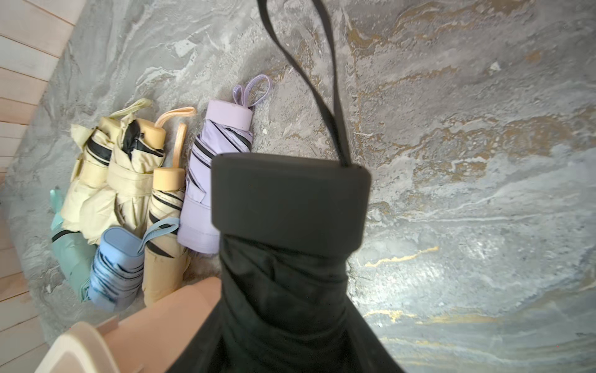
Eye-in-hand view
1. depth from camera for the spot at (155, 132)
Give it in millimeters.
264 millimeters
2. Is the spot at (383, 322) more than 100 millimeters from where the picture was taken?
yes
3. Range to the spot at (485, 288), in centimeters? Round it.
17 centimeters
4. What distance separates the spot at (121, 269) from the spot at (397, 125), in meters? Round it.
0.36 meters
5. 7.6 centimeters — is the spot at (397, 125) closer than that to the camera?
no
